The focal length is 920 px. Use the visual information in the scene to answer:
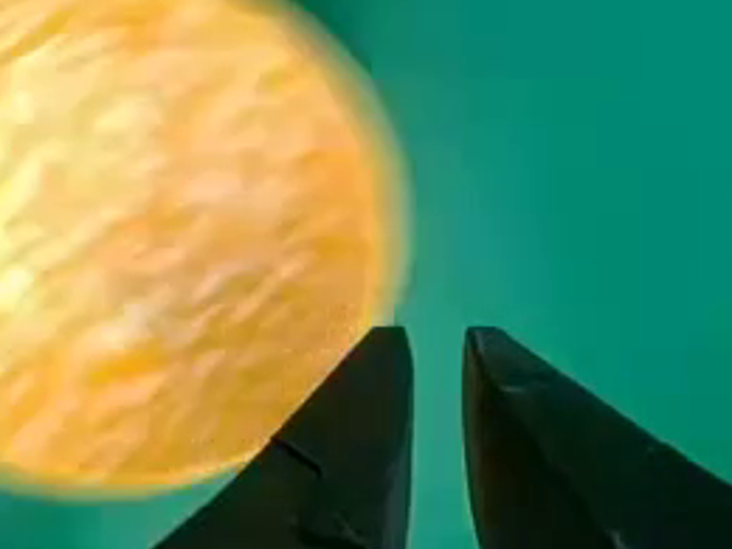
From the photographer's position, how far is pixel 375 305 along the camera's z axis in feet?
0.61

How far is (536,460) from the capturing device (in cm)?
7.7

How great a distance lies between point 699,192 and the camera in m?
0.24

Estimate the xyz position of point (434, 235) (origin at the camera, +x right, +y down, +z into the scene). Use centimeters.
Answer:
(1.8, -1.1, 24.4)

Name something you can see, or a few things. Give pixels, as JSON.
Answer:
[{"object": "yellow bowl", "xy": [77, 209]}]

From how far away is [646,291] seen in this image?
0.26 m

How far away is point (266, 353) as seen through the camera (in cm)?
18.7

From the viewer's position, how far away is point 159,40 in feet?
0.52

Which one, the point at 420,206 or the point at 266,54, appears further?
the point at 420,206

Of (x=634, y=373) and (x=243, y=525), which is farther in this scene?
(x=634, y=373)

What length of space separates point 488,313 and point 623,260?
0.130ft

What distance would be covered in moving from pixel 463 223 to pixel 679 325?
72 millimetres

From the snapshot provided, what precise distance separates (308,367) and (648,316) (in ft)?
0.38

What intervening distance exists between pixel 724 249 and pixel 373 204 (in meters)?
0.12

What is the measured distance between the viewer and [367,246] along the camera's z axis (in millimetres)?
181

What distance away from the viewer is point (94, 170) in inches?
6.68

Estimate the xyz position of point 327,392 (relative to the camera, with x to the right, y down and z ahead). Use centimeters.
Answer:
(-0.4, 1.1, 8.6)

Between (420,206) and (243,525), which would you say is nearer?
(243,525)
